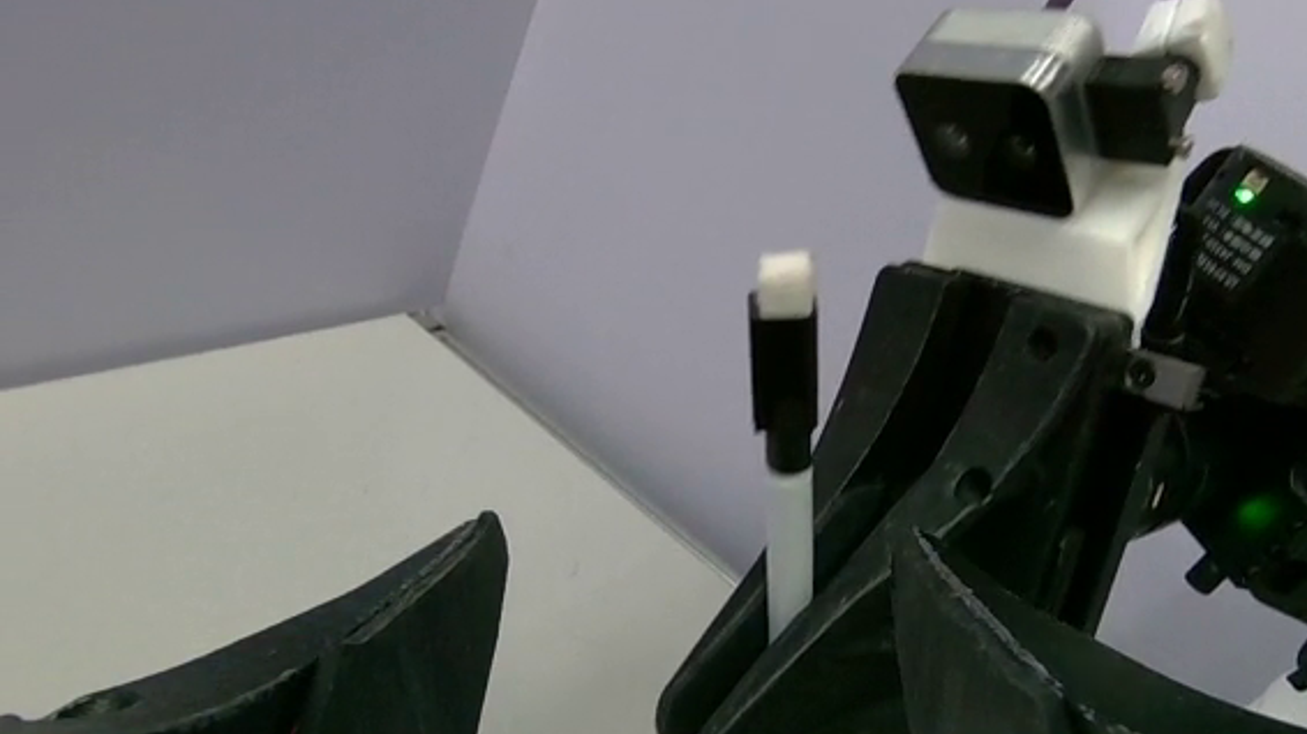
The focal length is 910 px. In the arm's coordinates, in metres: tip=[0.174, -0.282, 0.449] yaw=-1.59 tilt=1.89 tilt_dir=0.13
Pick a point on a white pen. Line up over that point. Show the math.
White pen: pixel (781, 305)
Going straight down, the gripper lands: below the image
Offset right in the image ~ -0.002 m
Offset up in the image ~ 0.021 m
Image right, in the arm's axes = (cos(yaw), sin(yaw)) = (cos(-1.59), sin(-1.59)) = (-0.019, -1.000)
Image up, in the arm's axes = (-sin(yaw), cos(yaw)) = (1.000, -0.019)
Move = offset right * image right + offset up * image up = -0.002 * (-0.019, -1.000) + 0.021 * (1.000, -0.019) = (0.021, 0.002) m
Goal = tip + move = (0.174, -0.282) + (0.021, 0.002) = (0.195, -0.280) m
Length of the move = sqrt(0.021**2 + 0.002**2) = 0.021 m
Lined up to begin with (within 0.02 m)? 0.021 >= 0.02, so no
